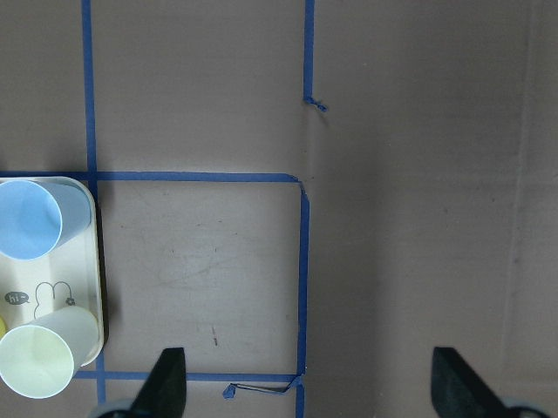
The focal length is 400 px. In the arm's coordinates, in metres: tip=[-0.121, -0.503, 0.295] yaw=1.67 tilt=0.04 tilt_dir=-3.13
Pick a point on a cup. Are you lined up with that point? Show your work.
Cup: at (44, 352)
Going straight down, the gripper lands at: (293, 241)
Error right in the image ~ -0.284 m
Error up in the image ~ -0.117 m
Image right, in the arm's axes = (cos(yaw), sin(yaw)) = (cos(1.67), sin(1.67)) = (-0.099, 0.995)
Image up, in the arm's axes = (-sin(yaw), cos(yaw)) = (-0.995, -0.099)
Move = error right * image right + error up * image up = -0.284 * (-0.099, 0.995) + (-0.117) * (-0.995, -0.099) = (0.145, -0.271) m
Target = tip + move = (-0.121, -0.503) + (0.145, -0.271) = (0.024, -0.774) m
Distance to move = sqrt(0.145**2 + (-0.271)**2) = 0.307 m
Lined up (within 0.02 m)? 0.307 >= 0.02, so no
